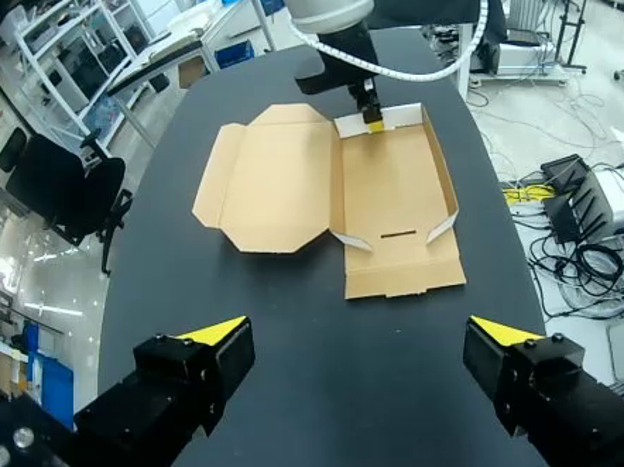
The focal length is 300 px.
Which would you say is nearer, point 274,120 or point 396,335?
point 396,335

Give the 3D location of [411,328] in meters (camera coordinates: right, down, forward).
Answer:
(0.108, 0.107, 0.305)

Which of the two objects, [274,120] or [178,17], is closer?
[274,120]

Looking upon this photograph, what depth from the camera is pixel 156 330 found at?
0.410 m

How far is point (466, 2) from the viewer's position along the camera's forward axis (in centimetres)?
80.9

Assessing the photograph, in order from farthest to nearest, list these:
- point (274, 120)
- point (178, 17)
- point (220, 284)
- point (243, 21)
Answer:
point (243, 21), point (178, 17), point (274, 120), point (220, 284)

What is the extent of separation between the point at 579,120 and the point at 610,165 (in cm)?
36.7

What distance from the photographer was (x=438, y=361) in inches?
10.94

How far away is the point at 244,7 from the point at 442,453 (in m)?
3.877

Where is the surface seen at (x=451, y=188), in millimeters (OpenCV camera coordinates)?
(175, -57, 343)

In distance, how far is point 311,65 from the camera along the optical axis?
35.3 centimetres

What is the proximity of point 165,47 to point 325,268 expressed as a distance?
1.460 meters

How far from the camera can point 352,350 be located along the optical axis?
1.033ft

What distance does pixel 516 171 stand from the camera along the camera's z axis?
1120 mm

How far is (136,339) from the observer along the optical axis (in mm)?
416

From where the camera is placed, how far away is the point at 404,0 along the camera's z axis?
33.92 inches

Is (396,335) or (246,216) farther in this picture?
(246,216)

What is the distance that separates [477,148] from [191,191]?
1.656 ft

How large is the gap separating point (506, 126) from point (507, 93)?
317mm

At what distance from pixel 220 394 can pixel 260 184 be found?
1.091 feet

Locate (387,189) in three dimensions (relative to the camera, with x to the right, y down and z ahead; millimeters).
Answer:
(104, -61, 399)

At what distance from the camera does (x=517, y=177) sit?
43.53 inches

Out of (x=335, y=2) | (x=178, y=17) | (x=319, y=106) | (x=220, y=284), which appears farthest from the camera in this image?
(x=178, y=17)
